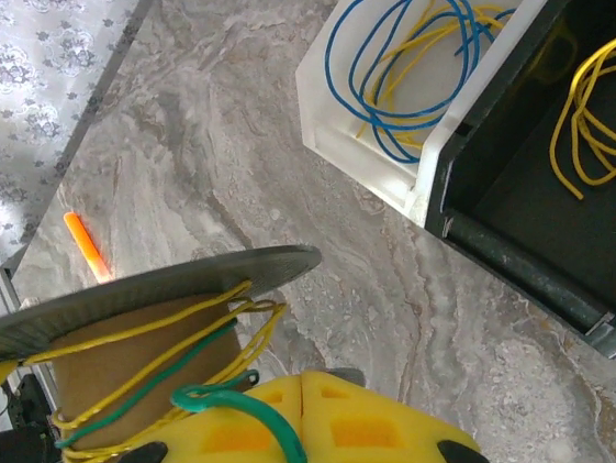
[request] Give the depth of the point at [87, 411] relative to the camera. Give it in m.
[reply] 0.169 meters, roughly.
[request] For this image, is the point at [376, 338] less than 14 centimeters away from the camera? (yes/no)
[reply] no
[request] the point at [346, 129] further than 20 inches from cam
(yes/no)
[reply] no
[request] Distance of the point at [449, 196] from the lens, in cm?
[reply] Approximately 24.8 centimeters.
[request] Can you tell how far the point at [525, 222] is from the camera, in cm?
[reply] Approximately 27.0 centimeters.
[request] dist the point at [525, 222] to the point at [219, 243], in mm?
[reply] It comes to 268 millimeters.
